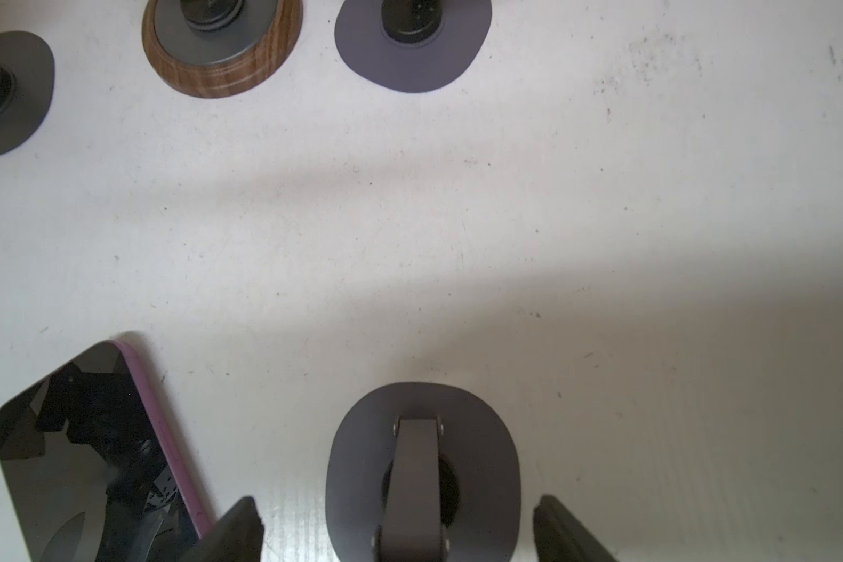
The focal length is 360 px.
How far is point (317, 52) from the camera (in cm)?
21.0
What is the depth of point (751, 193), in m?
0.169
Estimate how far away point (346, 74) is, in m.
0.205
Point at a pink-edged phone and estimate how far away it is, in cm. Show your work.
Location: (111, 514)
Edge pixels: (20, 522), (180, 454)
Size in pixels = √((180 − 20)² + (522 − 454)²) = 174 px
Real size ≈ 7.6 cm
Depth = focal length × real size ÷ size in pixels = 360 × 7.6 ÷ 174 = 15.7 cm
